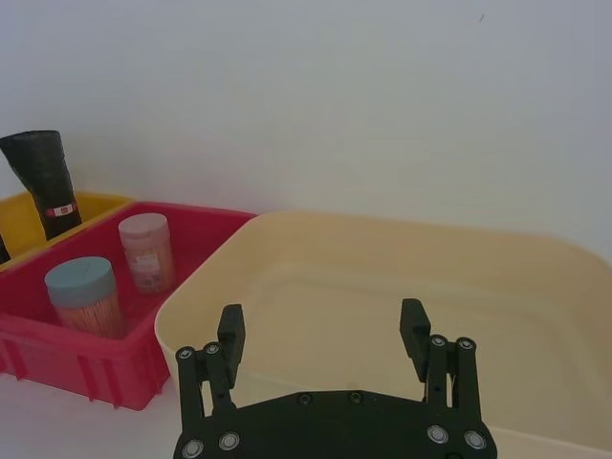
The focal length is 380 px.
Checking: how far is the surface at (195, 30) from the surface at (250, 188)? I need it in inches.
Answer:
7
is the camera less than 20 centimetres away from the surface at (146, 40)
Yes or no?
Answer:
No
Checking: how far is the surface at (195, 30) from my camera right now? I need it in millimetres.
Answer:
395
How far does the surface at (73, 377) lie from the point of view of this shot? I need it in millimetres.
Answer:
281
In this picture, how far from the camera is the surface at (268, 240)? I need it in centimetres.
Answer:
44
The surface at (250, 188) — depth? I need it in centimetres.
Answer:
46
